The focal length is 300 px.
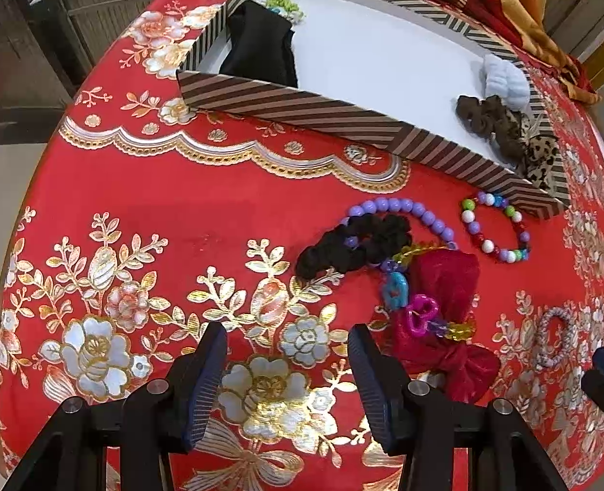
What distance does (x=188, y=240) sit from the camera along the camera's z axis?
16.3 centimetres

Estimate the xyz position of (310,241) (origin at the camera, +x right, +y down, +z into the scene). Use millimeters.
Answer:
(5, -2, 174)

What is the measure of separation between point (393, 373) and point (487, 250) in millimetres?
153

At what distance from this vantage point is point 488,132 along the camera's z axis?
8.38 inches

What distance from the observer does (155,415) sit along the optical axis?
63 mm

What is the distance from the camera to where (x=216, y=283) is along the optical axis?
0.16 meters

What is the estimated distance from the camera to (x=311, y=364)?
6.12 inches

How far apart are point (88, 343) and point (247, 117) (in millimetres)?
180

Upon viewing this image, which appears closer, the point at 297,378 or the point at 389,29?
the point at 297,378

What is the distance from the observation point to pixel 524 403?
168mm

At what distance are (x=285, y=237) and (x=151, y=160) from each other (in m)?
0.10

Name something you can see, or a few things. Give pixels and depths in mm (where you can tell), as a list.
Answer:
- multicoloured bead bracelet (495,227)
- black scrunchie (352,245): 158 mm
- red velvet bow (444,282): 154 mm
- purple bead bracelet (406,208)
- colourful plastic chain (423,311)

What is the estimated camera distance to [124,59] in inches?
7.25

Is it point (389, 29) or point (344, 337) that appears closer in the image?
point (344, 337)

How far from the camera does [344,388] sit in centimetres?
15.4

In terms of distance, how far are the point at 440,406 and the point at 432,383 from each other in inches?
4.35

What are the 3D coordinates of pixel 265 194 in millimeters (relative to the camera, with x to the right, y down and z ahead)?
(-22, -31, 178)

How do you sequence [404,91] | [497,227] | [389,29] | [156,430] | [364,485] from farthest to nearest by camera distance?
[389,29]
[404,91]
[497,227]
[364,485]
[156,430]
